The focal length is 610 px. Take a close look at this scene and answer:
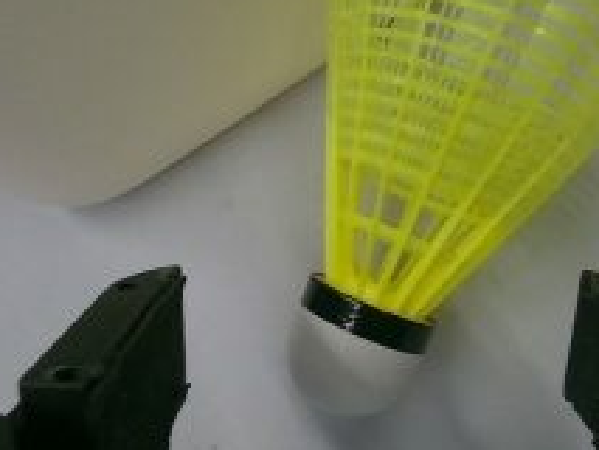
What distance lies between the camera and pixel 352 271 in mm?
117

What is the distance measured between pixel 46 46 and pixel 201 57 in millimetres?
31

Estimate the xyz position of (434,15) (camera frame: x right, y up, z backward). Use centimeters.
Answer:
(2.3, 3.5, -10.4)

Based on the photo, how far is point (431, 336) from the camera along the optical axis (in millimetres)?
132

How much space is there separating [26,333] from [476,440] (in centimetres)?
11.6

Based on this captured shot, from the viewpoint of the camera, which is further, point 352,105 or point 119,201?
point 119,201

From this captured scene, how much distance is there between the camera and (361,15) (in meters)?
0.11

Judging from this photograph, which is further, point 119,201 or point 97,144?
point 119,201

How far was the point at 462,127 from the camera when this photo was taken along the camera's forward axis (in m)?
0.11

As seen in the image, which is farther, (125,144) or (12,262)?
(12,262)

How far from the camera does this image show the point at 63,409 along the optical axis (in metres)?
0.06

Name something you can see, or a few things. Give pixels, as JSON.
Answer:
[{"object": "black band", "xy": [364, 316]}]

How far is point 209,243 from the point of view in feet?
0.51

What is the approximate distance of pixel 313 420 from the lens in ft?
0.43

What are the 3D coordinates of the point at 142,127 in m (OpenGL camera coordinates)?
(-0.035, 0.022, -0.140)

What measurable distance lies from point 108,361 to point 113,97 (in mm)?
75

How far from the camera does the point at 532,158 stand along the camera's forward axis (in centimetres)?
10.9
